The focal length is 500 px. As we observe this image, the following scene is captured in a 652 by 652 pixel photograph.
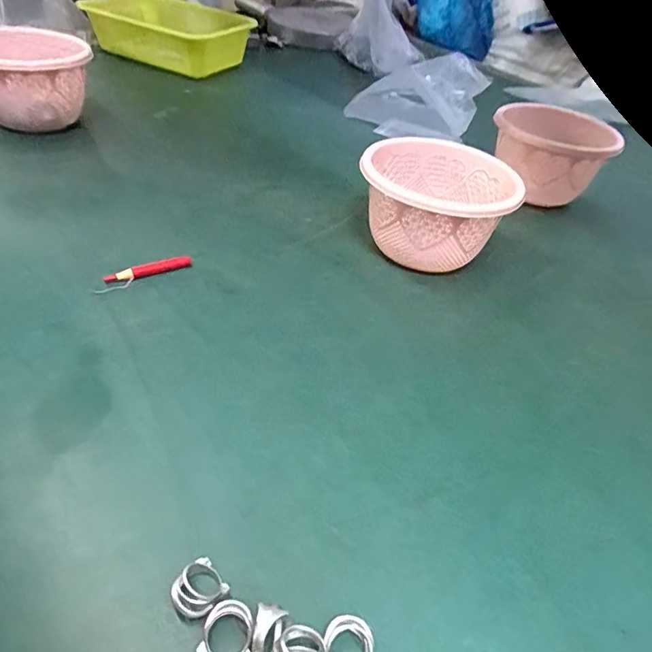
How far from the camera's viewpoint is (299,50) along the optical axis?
40.51 inches

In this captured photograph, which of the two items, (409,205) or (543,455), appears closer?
(543,455)

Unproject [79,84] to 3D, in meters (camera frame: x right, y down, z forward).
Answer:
(-0.296, -0.289, 0.596)

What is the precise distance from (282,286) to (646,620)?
34.0cm

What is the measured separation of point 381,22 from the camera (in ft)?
2.828

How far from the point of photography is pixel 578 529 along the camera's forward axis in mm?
299

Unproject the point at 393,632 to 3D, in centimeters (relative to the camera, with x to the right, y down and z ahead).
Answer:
(3.3, 15.0, 24.2)

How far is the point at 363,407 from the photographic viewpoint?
1.150 ft

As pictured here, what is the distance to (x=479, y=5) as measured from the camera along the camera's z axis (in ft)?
5.374

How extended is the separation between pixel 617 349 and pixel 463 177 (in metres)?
0.226

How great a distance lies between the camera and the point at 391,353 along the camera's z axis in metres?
0.391

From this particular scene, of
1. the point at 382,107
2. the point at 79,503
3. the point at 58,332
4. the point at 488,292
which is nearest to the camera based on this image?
the point at 79,503

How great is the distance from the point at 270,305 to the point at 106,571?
9.24 inches

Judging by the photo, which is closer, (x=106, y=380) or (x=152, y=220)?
(x=106, y=380)

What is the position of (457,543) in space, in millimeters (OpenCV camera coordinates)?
(75, 123, 281)

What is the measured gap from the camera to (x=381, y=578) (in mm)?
261

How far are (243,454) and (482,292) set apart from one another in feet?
0.924

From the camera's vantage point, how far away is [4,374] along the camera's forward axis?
1.089 feet

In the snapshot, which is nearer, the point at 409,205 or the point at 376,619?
the point at 376,619

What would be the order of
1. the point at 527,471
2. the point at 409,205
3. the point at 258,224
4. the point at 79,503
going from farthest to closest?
the point at 258,224 → the point at 409,205 → the point at 527,471 → the point at 79,503

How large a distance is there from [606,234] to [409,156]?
0.860 feet

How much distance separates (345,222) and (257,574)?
387mm

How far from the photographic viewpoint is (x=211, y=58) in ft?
2.780
